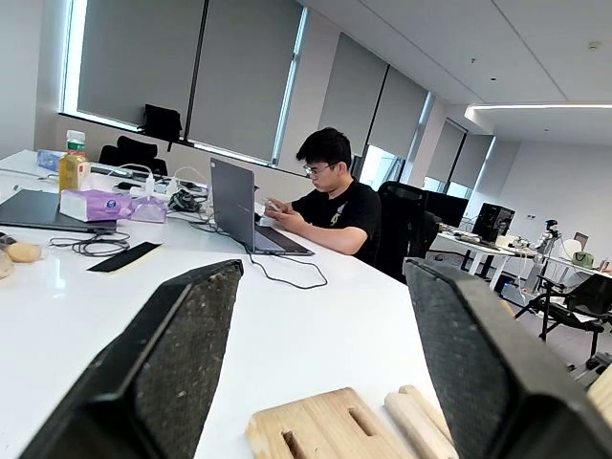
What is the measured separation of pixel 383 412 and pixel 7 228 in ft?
2.62

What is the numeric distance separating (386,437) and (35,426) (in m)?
0.33

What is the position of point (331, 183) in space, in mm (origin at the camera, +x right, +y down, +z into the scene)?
(68, -283, 1257)

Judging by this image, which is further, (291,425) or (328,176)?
(328,176)

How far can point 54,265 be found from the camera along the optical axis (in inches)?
20.05

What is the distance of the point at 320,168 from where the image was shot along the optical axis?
3.970 ft

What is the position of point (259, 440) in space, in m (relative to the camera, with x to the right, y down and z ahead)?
(-0.052, 0.177, 0.269)

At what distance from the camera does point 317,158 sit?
46.74 inches

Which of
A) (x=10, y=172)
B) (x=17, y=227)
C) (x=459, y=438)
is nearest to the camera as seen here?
(x=459, y=438)

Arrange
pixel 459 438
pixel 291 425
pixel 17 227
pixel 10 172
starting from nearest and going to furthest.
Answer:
pixel 459 438 → pixel 291 425 → pixel 17 227 → pixel 10 172

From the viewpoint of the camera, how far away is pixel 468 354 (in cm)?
6.3

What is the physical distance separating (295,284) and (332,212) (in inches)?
26.32

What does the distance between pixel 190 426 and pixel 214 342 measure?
0.066 ft

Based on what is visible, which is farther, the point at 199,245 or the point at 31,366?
the point at 199,245

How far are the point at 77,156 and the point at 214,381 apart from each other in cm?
96.1

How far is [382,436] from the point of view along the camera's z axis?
308 millimetres

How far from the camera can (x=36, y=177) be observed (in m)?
0.99

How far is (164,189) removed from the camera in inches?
45.09

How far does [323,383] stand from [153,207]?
775mm

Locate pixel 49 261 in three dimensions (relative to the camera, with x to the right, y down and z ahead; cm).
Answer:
(-47.8, 2.4, 52.0)

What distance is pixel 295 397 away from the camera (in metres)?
0.36

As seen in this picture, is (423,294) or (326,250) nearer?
(423,294)

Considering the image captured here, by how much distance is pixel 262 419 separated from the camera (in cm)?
29.1
